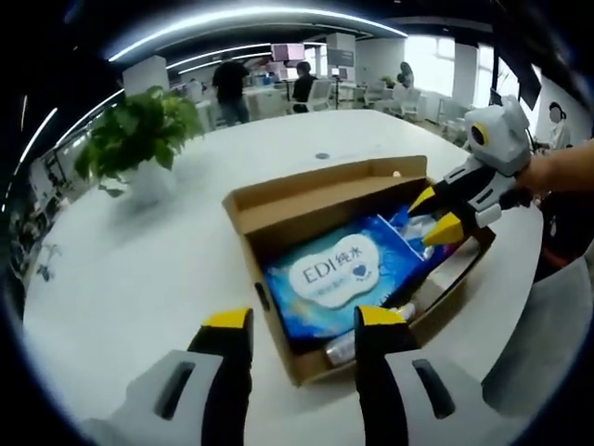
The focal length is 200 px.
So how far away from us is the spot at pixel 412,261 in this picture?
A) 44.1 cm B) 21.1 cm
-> B
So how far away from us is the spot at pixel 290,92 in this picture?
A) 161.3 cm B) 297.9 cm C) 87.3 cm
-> B
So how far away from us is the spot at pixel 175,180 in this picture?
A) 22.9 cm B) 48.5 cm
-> B
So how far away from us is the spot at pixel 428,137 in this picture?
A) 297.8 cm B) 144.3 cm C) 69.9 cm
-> C
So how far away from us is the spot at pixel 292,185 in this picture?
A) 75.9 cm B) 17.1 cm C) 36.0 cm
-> C
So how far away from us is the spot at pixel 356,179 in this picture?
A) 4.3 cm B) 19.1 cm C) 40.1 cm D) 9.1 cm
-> C
